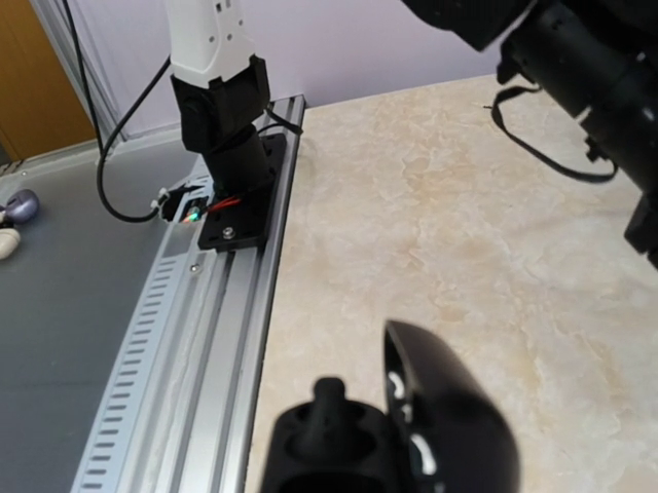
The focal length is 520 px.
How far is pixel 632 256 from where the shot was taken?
0.36 metres

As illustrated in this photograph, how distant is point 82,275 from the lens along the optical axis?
52.5cm

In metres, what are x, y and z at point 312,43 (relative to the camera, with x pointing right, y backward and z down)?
(-0.016, -0.684, -0.275)

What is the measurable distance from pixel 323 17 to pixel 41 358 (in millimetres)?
527

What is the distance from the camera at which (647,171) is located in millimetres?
230

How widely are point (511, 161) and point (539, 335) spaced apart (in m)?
0.21

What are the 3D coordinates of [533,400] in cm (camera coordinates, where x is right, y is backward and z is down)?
(12.9, -30.4, 9.5)

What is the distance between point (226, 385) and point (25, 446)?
0.18m

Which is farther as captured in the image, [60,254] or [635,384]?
[60,254]

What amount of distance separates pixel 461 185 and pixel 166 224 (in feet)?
1.02

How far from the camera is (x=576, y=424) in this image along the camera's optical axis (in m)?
0.28

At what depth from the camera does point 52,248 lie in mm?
586

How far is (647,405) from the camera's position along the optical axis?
0.28 meters

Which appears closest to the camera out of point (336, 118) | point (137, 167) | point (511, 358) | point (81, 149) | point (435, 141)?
point (511, 358)

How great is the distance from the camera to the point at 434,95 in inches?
24.83

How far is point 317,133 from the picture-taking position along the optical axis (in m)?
0.63

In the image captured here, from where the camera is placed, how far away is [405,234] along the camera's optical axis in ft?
1.47

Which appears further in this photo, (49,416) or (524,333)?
(49,416)

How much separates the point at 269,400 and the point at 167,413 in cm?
7.9

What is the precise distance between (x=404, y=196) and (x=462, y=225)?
0.07 metres

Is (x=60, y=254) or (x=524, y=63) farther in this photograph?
(x=60, y=254)

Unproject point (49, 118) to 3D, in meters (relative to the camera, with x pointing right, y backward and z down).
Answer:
(-0.750, -1.318, -0.351)

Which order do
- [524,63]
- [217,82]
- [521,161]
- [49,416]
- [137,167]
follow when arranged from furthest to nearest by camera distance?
[137,167]
[521,161]
[217,82]
[49,416]
[524,63]
